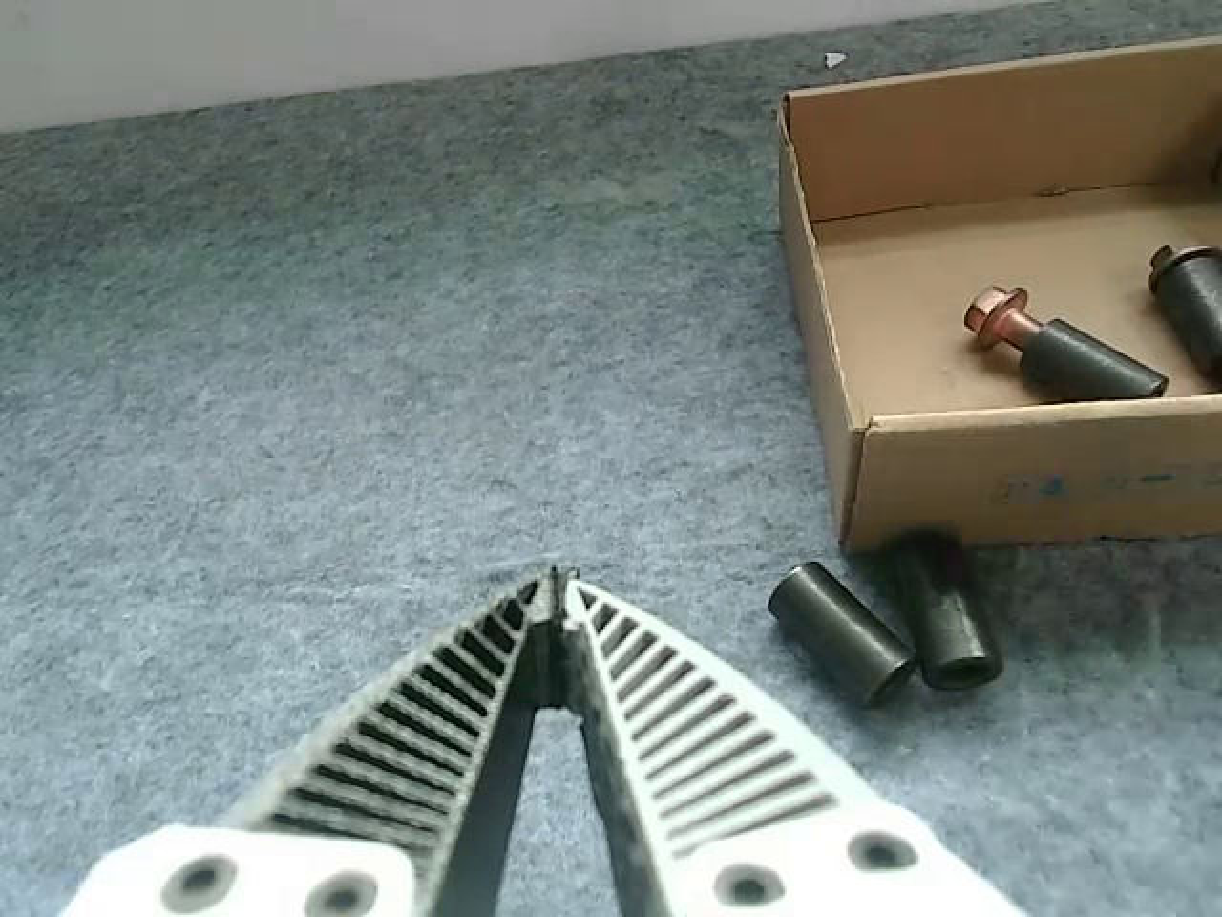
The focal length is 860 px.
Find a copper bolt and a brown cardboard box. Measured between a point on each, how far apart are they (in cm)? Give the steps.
Copper bolt: pixel (995, 316), depth ≈ 25.6 cm
Brown cardboard box: pixel (1041, 176), depth ≈ 30.5 cm
Gap across the image ≈ 6.9 cm
Depth gap = 30.5 - 25.6 = 4.9 cm
Distance = sqrt(gap across the image^2 + depth gap^2) = sqrt(6.9^2 + 4.9^2) = 8.5 cm
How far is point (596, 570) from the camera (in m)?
0.242
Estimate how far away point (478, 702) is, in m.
0.103
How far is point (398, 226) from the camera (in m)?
0.363
